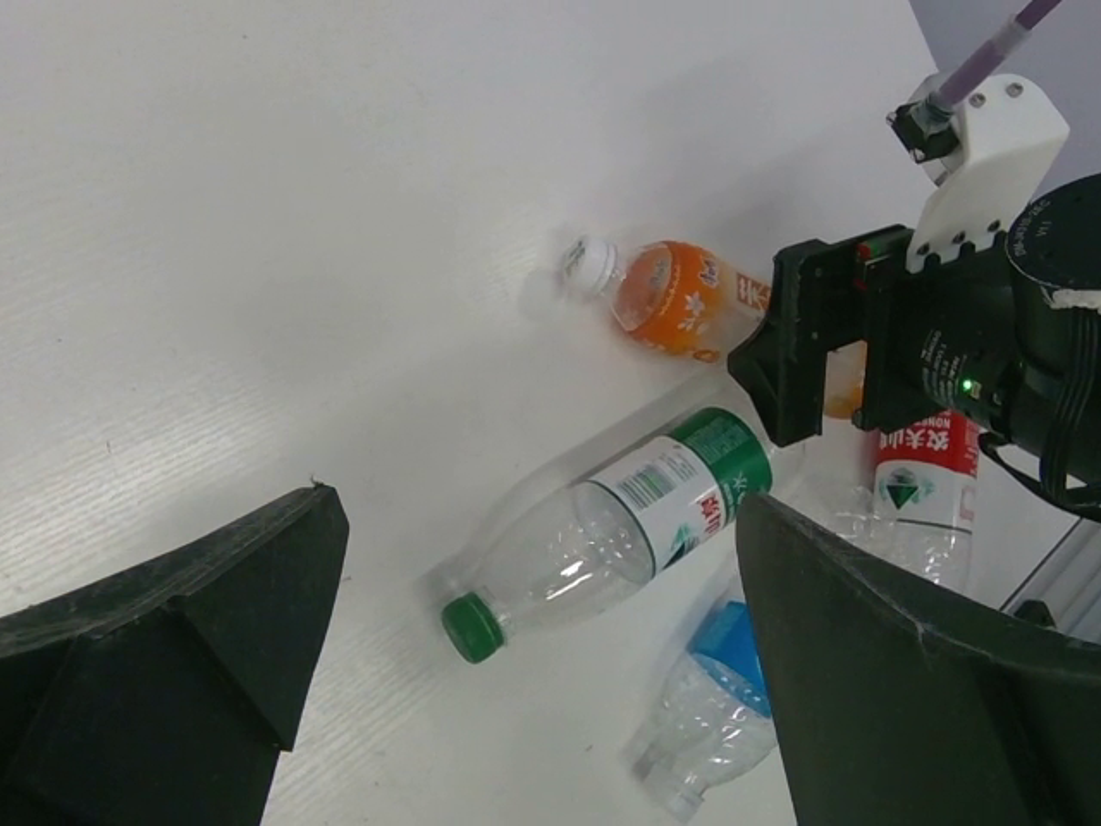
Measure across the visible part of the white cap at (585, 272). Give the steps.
Actual span ≈ 3.8 cm
Opposite edges: (578, 296), (597, 237)
Span in the image = √((597 - 578)² + (296 - 237)²) = 62 px
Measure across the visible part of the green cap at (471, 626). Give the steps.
Actual span ≈ 3.1 cm
Opposite edges: (454, 601), (490, 654)
Span in the image = √((490 - 454)² + (654 - 601)²) = 64 px
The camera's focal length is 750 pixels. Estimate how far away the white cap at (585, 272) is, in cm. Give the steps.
Distance = focal length · actual span / span in the image = 750 · 3.8 / 62 = 46.0 cm
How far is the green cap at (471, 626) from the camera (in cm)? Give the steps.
Distance = focal length · actual span / span in the image = 750 · 3.1 / 64 = 36.3 cm
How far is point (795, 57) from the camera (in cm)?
53.0
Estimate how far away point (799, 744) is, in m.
0.110
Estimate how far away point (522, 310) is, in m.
0.423
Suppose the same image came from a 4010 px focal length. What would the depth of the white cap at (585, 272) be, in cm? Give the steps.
Distance = focal length · actual span / span in the image = 4010 · 3.8 / 62 = 245.8 cm
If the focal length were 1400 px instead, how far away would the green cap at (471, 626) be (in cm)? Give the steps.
Distance = focal length · actual span / span in the image = 1400 · 3.1 / 64 = 67.8 cm
